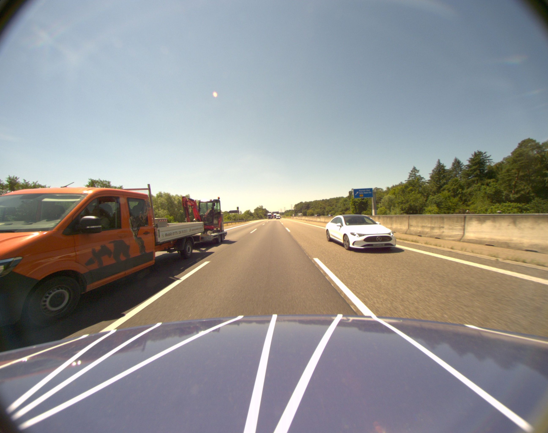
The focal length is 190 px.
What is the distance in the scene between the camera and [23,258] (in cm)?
272

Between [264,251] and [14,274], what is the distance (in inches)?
278

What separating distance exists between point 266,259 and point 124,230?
446cm

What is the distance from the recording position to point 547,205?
41.2 metres

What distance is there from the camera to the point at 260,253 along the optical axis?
8.48m

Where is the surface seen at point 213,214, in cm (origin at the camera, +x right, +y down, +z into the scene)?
(-374, -25, 1164)

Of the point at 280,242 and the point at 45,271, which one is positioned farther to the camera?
the point at 280,242

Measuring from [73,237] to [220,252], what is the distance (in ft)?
20.1

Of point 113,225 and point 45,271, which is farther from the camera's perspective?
point 113,225

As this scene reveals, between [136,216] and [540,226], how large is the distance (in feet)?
39.2

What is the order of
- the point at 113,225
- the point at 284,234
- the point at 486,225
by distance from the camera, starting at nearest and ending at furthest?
the point at 113,225, the point at 486,225, the point at 284,234

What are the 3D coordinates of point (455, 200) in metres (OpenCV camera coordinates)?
(56.96, -5.60, 60.68)

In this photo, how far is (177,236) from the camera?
6592 mm

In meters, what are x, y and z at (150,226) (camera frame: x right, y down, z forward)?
(-3.41, 0.23, 5.28)

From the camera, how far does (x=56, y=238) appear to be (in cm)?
314

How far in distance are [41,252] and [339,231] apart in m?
10.7

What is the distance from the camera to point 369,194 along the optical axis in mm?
55933

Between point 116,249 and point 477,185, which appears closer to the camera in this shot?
point 116,249

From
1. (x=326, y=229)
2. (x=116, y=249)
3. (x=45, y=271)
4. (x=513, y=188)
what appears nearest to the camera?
(x=45, y=271)

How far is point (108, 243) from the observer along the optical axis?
391 centimetres

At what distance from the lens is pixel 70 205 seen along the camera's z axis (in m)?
3.77

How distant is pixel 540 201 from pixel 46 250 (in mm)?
74074

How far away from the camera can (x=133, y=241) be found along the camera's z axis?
4.58m
